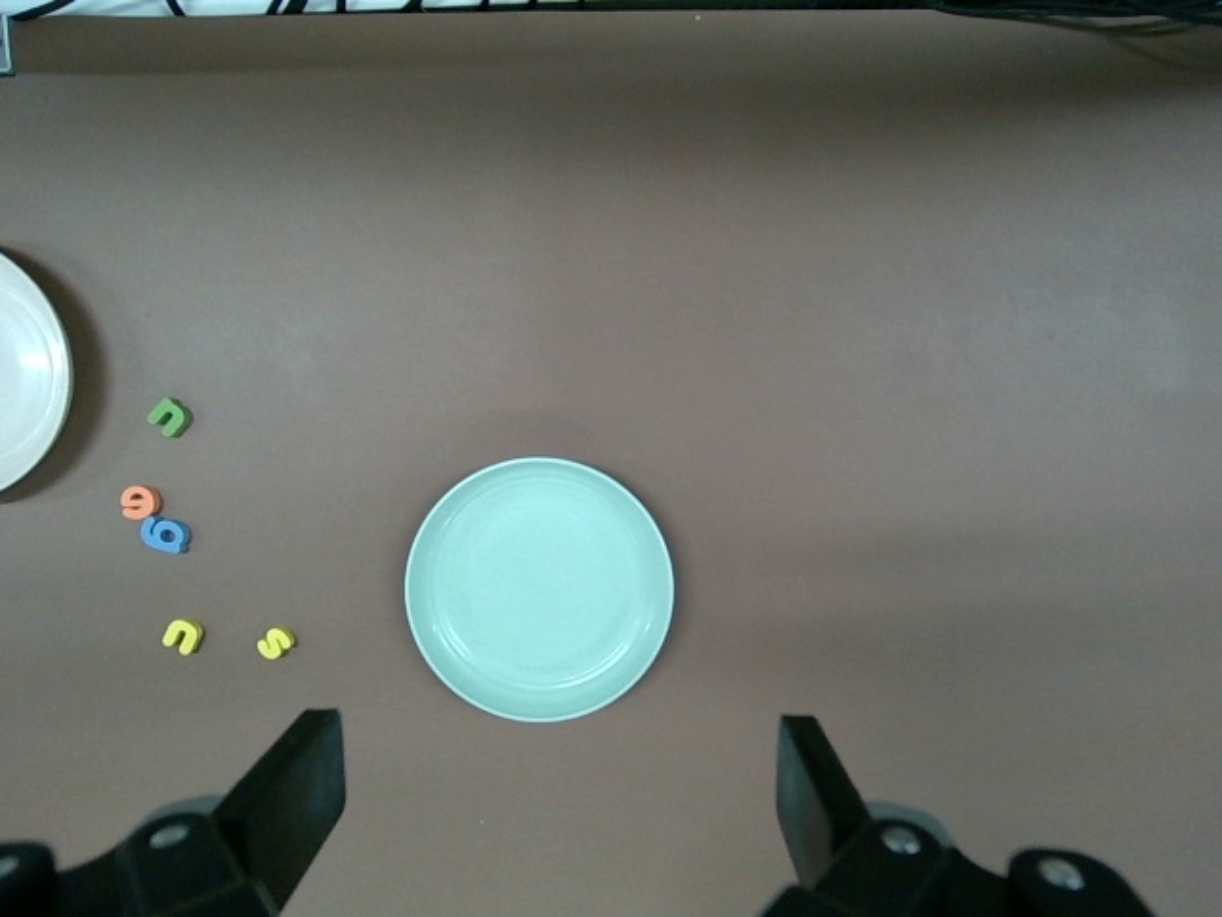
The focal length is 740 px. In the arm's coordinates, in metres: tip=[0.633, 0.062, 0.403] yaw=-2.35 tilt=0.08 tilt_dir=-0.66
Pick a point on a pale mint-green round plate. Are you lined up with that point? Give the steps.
Pale mint-green round plate: pixel (541, 577)
Going straight down, the gripper lands at: (602, 522)
Offset right in the image ≈ -0.047 m
Offset up in the image ≈ -0.042 m
Image right, in the arm's axes = (cos(yaw), sin(yaw)) = (cos(-2.35), sin(-2.35)) = (-0.703, -0.711)
Image up, in the arm's axes = (-sin(yaw), cos(yaw)) = (0.711, -0.703)
Move = offset right × image right + offset up × image up = -0.047 × (-0.703, -0.711) + (-0.042) × (0.711, -0.703) = (0.003, 0.063) m
New position = tip + move = (0.633, 0.062) + (0.003, 0.063) = (0.636, 0.125) m
Length of the move = √(0.003² + 0.063²) = 0.063 m
Lined up (within 0.02 m)? 0.063 ≥ 0.02, so no
